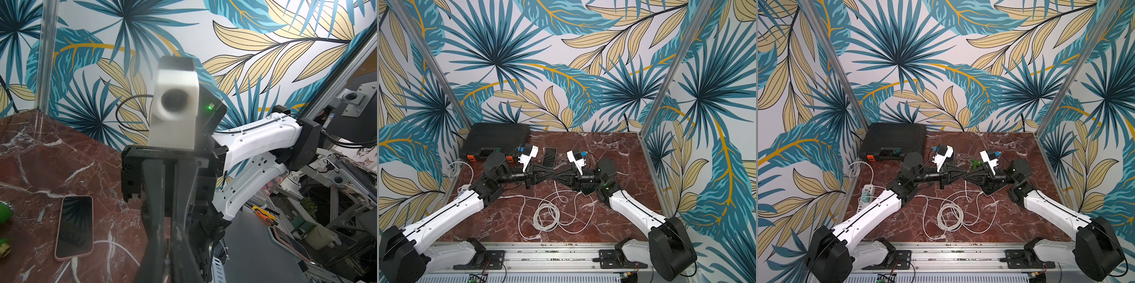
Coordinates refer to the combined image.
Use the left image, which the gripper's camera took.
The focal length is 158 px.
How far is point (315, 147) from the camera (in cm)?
34.0
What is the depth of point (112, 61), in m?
0.63
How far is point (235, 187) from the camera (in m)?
0.42
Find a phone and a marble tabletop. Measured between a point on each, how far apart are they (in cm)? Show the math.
Phone: pixel (74, 227), depth: about 38.0 cm
Marble tabletop: pixel (14, 159), depth: about 45.5 cm
Offset across the image: about 26.0 cm
Depth offset = 45.5 - 38.0 = 7.5 cm
Distance = sqrt(offset across the image^2 + depth offset^2) = sqrt(26.0^2 + 7.5^2) = 27.1 cm
